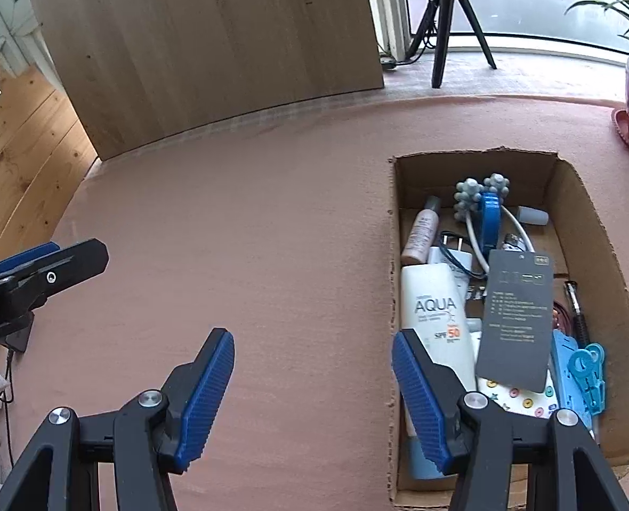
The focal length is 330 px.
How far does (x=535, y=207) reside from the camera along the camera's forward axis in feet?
0.88

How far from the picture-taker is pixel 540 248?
0.24 metres

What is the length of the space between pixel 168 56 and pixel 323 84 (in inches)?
9.93

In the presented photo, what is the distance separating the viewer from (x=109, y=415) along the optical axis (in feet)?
0.22

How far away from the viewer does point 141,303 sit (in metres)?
0.32

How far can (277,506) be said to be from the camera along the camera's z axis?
0.618ft

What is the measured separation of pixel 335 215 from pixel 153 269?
0.695 feet

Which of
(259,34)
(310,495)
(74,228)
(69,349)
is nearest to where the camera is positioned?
(310,495)

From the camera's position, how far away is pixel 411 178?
0.904 ft

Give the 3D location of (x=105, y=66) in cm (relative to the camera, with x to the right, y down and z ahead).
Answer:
(-35.6, -32.1, 40.9)

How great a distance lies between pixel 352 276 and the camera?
0.929 feet

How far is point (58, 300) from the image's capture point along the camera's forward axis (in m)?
0.36

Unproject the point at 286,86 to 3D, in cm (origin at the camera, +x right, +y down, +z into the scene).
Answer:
(-4.2, -25.8, 45.4)

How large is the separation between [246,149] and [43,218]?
400mm

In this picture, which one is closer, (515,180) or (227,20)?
(515,180)

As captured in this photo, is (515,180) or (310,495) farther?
(515,180)

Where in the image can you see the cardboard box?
(598,227)

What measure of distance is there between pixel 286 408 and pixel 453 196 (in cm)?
23.3
